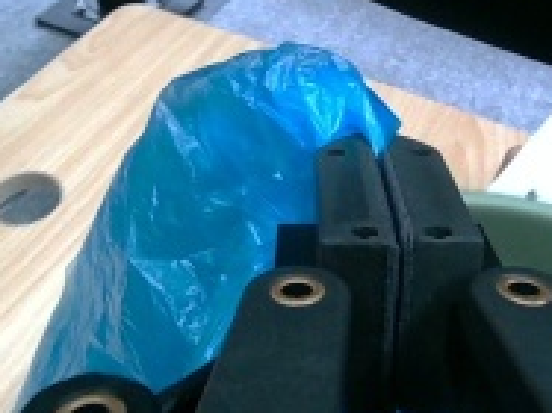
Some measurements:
Prompt: is the point at [255, 346] behind the point at [54, 243] depth-wise
Response: No.

Prompt: How do the point at [361, 19] and the point at [152, 72] compare, which is closer to the camera?
Response: The point at [152, 72].

Prompt: Estimate the distance from the camera to the point at [461, 104].
Response: 1.453 m.

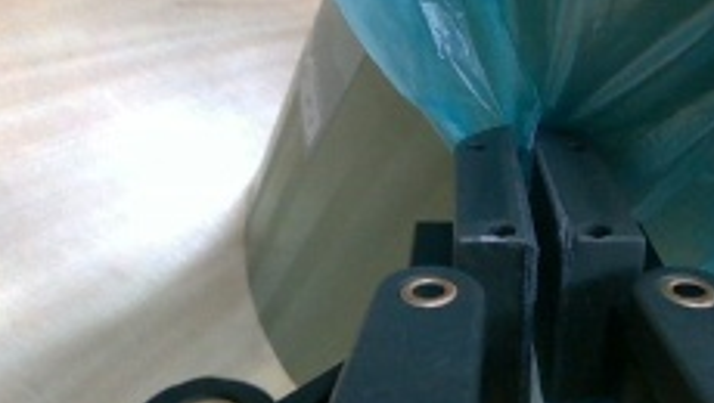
Prompt: is the point at [228, 203] behind the point at [290, 7] depth-wise
Response: No.

Prompt: How do the point at [29, 165] and the point at [504, 184] compare, which is closer to the camera?
Response: The point at [504, 184].

Prompt: Estimate the distance from the camera to the point at [569, 342].
Response: 0.080 m.

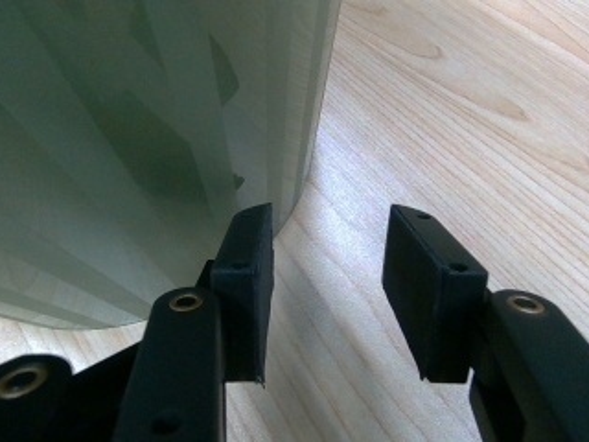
Prompt: is the point at [254, 234] behind the point at [356, 199] depth-wise
Response: No.

Prompt: How do the point at [258, 367] and the point at [376, 100] compare, which is closer to the camera?
Response: The point at [258, 367].

Prompt: Estimate the distance from the camera to the point at [256, 323].
Response: 0.074 m.

